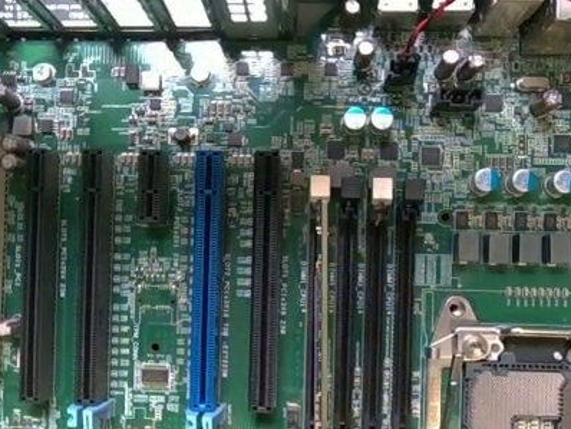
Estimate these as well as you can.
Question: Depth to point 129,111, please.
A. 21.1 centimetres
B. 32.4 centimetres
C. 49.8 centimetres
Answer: A

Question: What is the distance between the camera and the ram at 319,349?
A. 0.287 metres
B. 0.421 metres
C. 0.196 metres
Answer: C

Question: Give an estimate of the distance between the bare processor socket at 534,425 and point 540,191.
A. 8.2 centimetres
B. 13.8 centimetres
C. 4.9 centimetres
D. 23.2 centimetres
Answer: A

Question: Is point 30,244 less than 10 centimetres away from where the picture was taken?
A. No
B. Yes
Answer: A

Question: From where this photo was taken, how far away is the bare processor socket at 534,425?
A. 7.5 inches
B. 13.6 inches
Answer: A

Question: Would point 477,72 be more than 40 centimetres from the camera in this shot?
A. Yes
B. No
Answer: B

